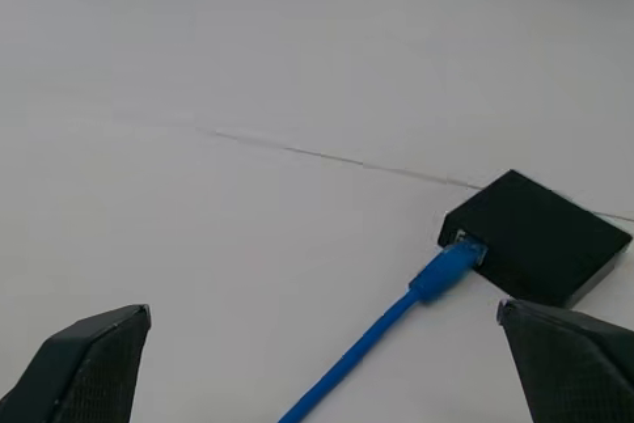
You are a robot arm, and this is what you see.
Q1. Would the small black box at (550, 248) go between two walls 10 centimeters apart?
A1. Yes.

